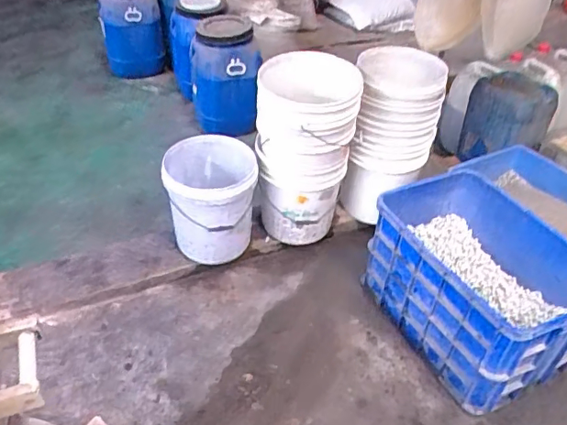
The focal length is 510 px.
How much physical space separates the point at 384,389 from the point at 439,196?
0.708 meters

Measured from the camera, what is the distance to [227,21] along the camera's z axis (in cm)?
253.0

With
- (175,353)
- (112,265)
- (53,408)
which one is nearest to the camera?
(53,408)

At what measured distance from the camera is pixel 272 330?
1.686 meters

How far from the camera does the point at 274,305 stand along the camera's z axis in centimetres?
176.5

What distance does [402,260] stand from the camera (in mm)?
1601

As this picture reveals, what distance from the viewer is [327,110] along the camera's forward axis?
1.513 metres

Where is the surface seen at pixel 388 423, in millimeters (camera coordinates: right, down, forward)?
(294, 592, 1429)

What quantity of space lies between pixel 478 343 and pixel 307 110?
2.617 feet

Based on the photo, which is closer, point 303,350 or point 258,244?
point 303,350

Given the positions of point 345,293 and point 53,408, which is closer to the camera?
point 53,408

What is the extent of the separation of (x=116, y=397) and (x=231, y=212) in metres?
0.631

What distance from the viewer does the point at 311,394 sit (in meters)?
1.485

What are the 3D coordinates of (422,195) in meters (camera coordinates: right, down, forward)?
(0.482, -0.059, 1.772)

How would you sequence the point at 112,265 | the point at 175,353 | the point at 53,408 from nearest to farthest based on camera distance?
the point at 53,408, the point at 175,353, the point at 112,265

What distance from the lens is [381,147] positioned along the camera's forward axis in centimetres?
179.8

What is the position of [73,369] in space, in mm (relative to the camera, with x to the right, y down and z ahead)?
(-619, 464, 1508)

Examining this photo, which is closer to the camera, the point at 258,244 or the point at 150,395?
the point at 150,395

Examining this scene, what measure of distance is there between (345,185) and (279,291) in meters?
0.498

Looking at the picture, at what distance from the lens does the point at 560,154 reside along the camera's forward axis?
7.030 feet

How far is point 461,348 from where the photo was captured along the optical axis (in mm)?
1434

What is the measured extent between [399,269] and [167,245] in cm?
80.8

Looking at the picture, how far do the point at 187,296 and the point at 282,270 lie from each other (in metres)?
0.348
